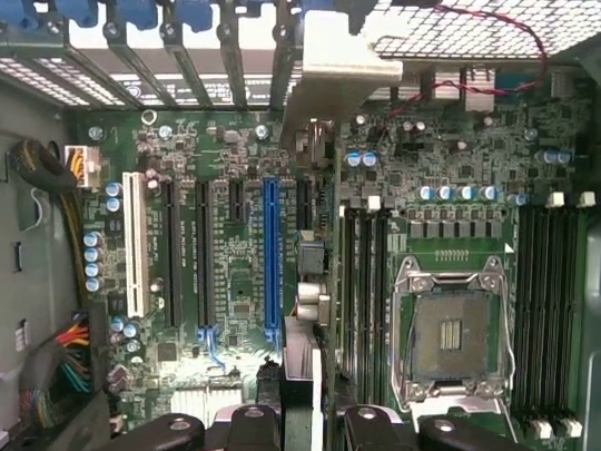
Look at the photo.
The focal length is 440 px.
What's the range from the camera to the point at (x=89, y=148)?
24.6 centimeters or so.
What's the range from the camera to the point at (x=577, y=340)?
29.3 centimeters or so.
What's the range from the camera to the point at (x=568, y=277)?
28.7 centimeters or so.
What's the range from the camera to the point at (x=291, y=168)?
27.2 centimeters or so.
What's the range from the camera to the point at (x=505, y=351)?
29.0 centimeters or so.
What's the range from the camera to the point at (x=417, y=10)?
17.9 centimeters or so.
